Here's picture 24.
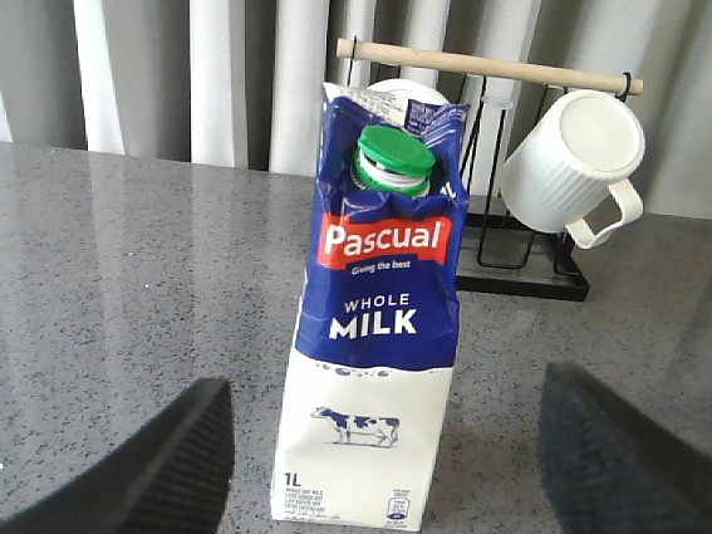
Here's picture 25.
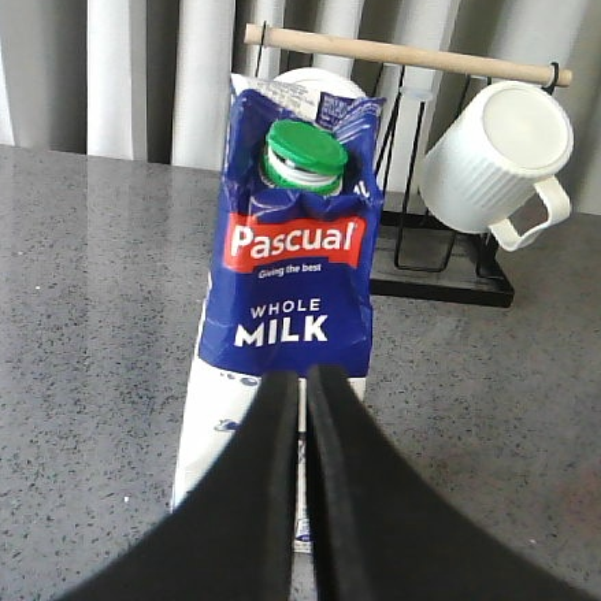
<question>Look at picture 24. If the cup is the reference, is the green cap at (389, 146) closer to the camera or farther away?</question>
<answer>closer</answer>
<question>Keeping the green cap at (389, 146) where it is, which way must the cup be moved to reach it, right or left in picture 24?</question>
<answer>left</answer>
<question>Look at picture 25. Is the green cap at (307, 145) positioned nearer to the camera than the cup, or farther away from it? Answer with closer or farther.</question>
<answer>closer</answer>
